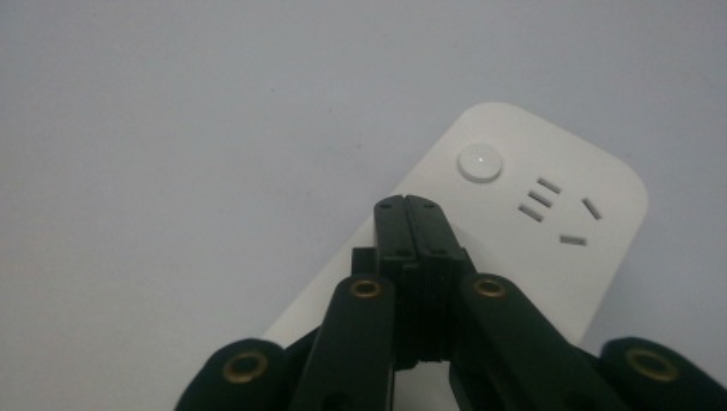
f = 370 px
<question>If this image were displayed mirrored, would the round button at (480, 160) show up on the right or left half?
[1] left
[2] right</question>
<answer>1</answer>
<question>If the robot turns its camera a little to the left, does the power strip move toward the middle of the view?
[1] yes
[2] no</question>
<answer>2</answer>
